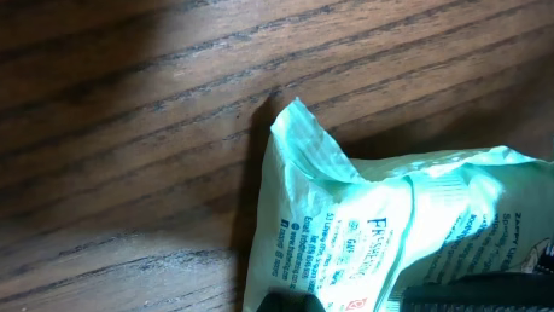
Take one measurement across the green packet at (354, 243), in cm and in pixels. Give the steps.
Physical size ≈ 7.0 cm
Edge pixels: (256, 231), (532, 267)
Size in pixels = √((532 - 256)² + (267 - 231)²) = 278 px
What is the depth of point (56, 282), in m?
0.085
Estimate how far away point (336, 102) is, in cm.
9.0
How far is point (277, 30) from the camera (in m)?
0.076
